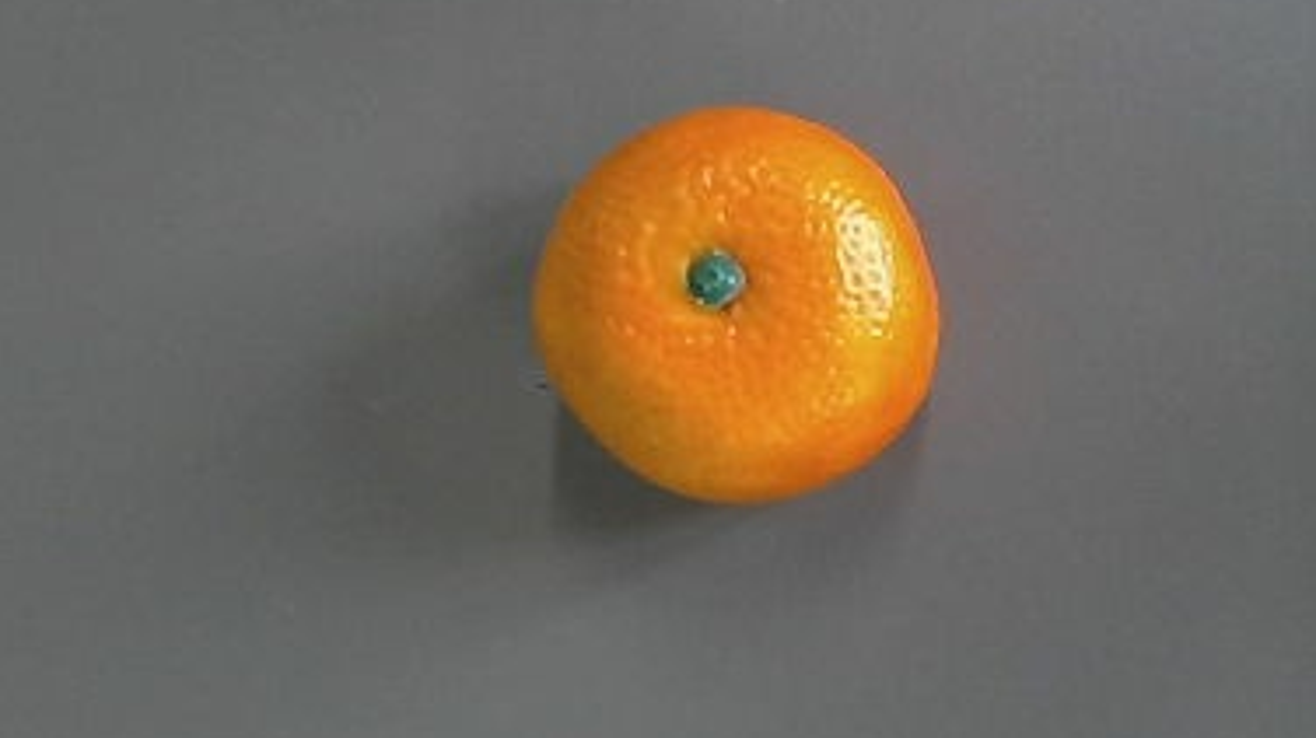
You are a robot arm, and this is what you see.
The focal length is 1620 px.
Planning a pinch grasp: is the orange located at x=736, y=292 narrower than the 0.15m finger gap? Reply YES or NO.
YES
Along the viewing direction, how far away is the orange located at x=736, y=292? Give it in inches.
About 10.6in.
